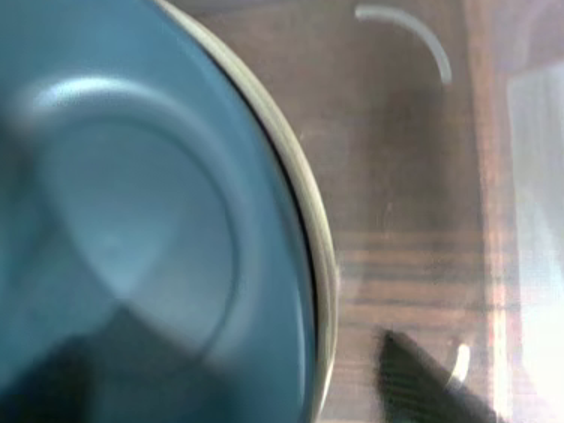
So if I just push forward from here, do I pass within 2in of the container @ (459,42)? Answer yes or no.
No
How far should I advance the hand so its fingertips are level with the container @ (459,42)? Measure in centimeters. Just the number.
9.3
